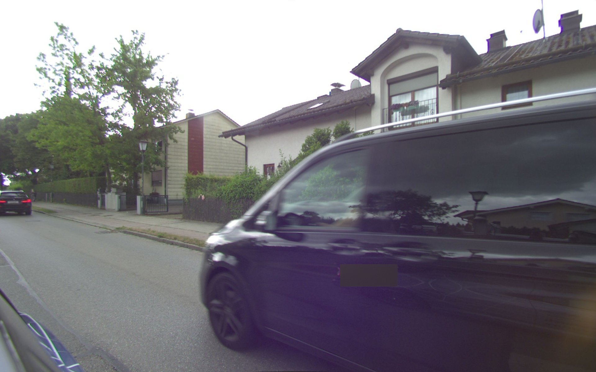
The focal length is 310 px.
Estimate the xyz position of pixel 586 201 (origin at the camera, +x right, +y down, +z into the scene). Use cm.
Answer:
(125, 7, 131)

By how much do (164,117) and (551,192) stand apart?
83.4 ft

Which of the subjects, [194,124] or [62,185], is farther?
[62,185]

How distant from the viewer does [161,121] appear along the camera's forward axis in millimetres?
22288

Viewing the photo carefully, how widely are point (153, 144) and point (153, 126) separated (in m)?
1.25

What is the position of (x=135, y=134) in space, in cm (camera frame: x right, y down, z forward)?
(-1135, -355, 2220)

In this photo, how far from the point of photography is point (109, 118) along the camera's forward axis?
25225 mm

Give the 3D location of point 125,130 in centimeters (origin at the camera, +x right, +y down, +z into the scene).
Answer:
(-1211, -384, 2241)

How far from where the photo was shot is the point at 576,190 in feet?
4.45

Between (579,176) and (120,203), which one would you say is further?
(120,203)

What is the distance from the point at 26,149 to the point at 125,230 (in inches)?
1587

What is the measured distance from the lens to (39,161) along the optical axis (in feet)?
128

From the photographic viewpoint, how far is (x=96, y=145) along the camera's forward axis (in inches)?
925

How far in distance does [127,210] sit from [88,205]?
6086mm

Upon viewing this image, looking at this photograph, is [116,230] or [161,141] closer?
[116,230]

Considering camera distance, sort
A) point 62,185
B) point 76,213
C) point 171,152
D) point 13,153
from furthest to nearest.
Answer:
point 13,153, point 62,185, point 171,152, point 76,213

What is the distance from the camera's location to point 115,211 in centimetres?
2041

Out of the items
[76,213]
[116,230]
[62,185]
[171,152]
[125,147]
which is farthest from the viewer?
[62,185]

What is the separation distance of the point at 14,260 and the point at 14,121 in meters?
55.9

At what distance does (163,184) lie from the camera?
85.9ft

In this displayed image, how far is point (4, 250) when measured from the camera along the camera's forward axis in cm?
758

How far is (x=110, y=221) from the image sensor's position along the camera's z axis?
49.9 feet

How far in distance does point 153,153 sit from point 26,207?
7862 millimetres
